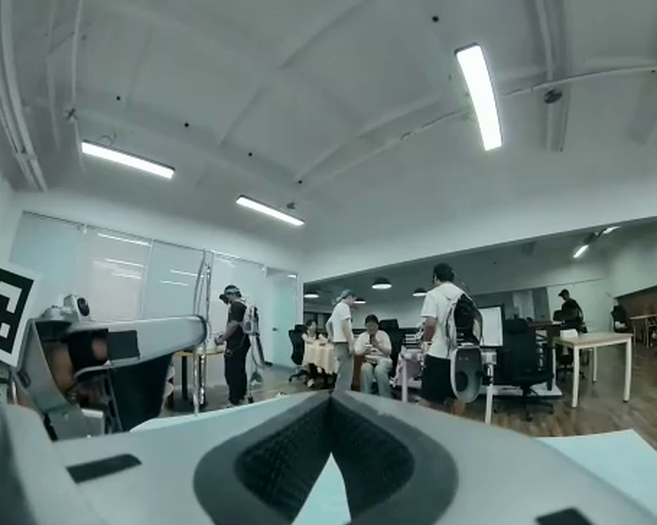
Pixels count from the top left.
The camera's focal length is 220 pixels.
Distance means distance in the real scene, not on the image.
### What is the distance between the spot at column 459, row 172 and the spot at column 335, row 153, measured point to point?
203 centimeters.

### checking depth order, the spot at column 148, row 208 or the spot at column 244, row 261 nearer the camera?
The spot at column 148, row 208.

### Need depth of the spot at column 459, row 172 from the camera.
315 centimeters.

### Between the spot at column 462, row 234 and the spot at column 340, row 235, which is at greater depth?
The spot at column 340, row 235.

